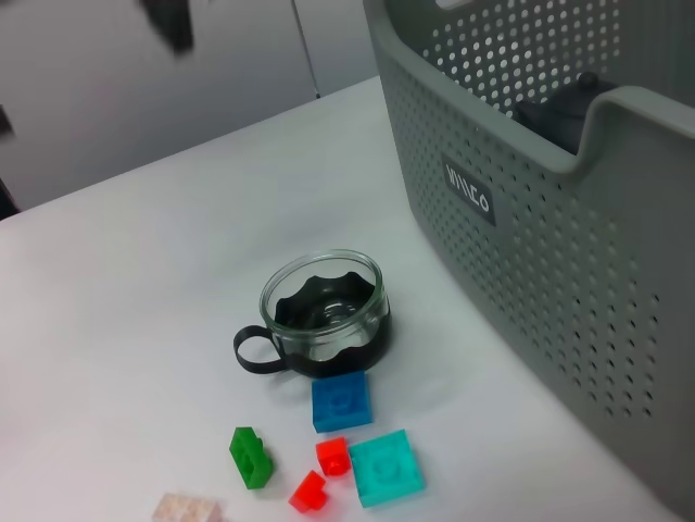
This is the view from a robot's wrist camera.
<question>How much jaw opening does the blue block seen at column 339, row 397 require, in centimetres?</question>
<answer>My estimate is 3.2 centimetres.</answer>
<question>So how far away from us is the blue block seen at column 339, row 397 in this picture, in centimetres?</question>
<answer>Looks like 37.1 centimetres.</answer>
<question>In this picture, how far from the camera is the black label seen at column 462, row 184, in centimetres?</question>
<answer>Roughly 34.1 centimetres from the viewpoint.</answer>
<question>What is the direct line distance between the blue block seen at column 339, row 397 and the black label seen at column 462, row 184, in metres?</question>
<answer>Close to 0.137 metres.</answer>
